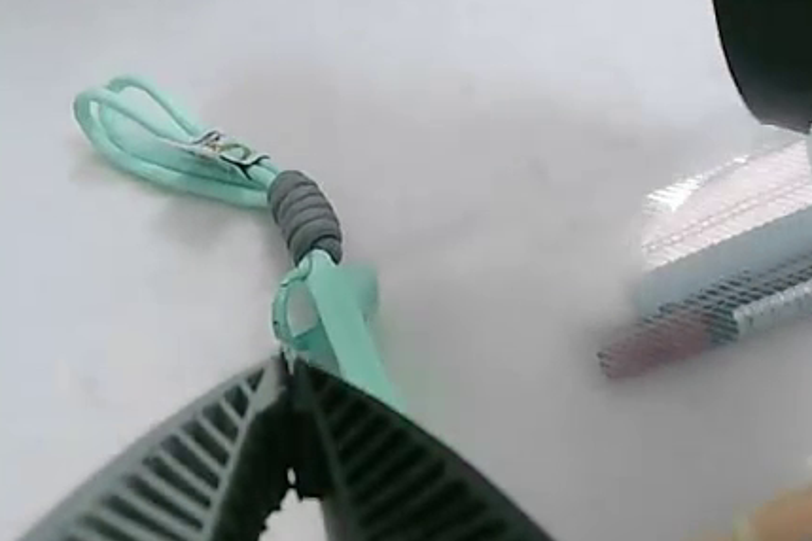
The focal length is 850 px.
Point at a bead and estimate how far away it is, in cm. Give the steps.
Position in the image: (303, 210)
Endpoints: (279, 228), (331, 206)
Size in pixels = √((331 - 279)² + (228 - 206)²) = 56 px
Physical size ≈ 1.8 cm
Depth = focal length × physical size / size in pixels = 850 × 1.8 / 56 = 27.3 cm
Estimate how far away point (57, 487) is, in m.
0.25
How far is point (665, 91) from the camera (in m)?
0.28
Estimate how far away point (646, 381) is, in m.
0.22
